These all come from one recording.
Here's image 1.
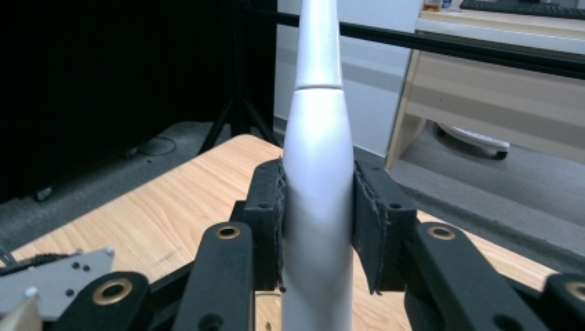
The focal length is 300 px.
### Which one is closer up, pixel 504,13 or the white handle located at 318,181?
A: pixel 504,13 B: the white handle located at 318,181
B

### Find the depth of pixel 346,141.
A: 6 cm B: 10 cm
B

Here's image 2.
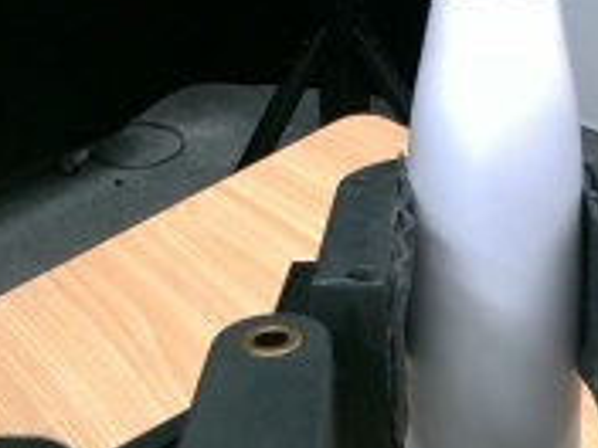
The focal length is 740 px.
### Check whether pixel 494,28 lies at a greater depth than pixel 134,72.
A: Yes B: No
B

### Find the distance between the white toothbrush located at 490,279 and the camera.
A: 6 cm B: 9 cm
B

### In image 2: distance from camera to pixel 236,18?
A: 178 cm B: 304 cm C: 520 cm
A

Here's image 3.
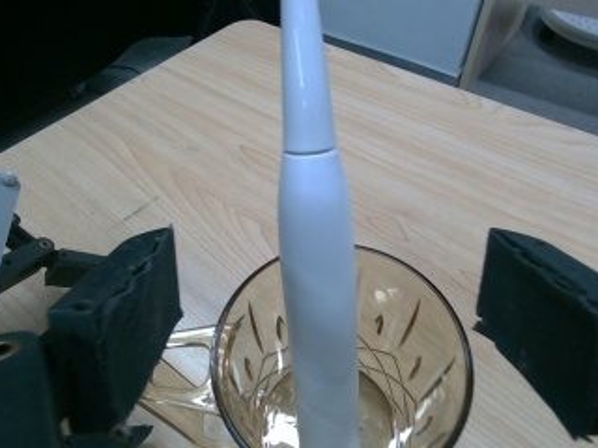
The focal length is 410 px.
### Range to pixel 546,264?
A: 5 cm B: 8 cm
B

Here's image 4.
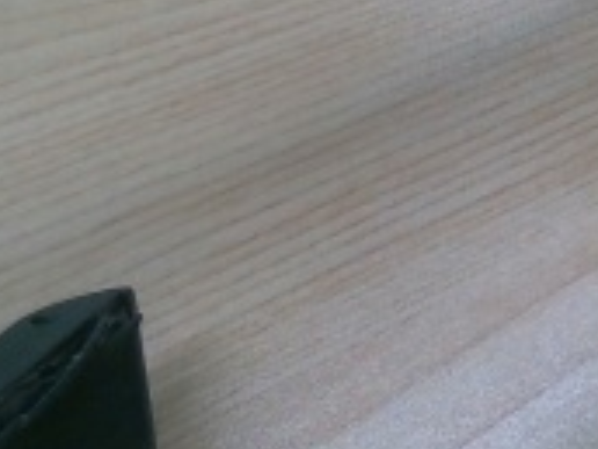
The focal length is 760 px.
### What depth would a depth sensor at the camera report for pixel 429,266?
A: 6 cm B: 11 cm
B

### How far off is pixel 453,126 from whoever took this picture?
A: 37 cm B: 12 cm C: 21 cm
B

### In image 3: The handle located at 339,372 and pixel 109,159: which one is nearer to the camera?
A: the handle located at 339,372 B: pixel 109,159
A

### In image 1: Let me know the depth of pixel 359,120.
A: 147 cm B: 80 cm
A

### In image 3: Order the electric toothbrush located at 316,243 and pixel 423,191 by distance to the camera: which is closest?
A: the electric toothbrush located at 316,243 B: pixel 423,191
A

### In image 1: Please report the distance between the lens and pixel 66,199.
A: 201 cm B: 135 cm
B

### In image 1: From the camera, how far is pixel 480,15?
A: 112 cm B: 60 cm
A

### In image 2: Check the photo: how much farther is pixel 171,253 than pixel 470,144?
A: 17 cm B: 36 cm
B

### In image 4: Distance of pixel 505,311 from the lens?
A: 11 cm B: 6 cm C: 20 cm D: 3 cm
A

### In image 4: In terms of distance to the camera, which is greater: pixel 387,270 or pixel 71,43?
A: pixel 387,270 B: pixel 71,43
B

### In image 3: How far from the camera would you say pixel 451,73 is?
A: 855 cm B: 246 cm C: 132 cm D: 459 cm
C

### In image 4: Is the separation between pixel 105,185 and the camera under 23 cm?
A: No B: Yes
B

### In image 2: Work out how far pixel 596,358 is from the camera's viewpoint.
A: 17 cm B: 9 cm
B

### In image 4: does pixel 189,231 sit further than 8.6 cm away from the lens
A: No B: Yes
B

